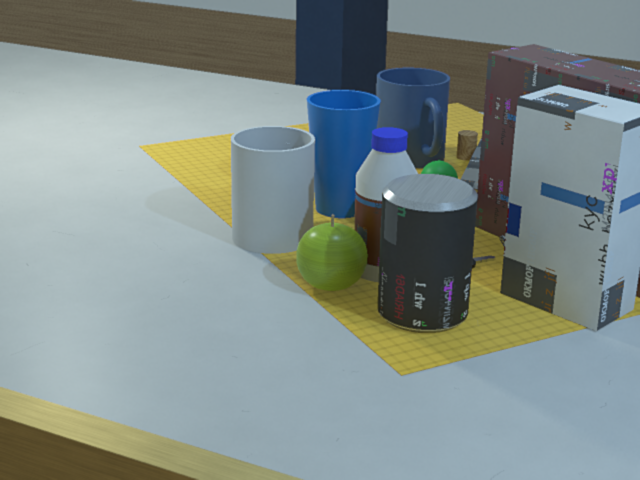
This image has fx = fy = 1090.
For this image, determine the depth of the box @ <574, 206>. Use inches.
33.7 inches
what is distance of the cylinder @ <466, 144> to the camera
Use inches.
49.2 inches
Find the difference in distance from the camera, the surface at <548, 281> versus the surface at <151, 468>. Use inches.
17.0 inches
